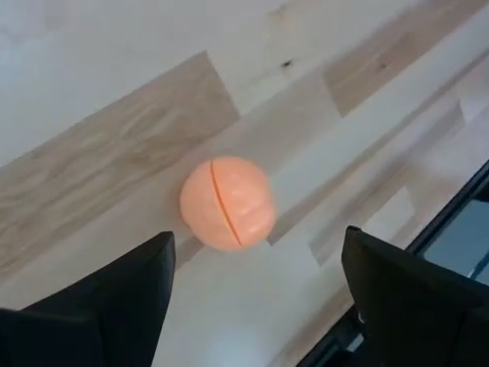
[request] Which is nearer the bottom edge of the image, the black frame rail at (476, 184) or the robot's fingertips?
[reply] the robot's fingertips
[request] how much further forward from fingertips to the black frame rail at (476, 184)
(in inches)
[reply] approx. 8.8 inches
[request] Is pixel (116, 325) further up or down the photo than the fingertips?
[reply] down
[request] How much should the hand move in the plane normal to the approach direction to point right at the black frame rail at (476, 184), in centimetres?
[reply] right 24.8 centimetres / down 5.7 centimetres
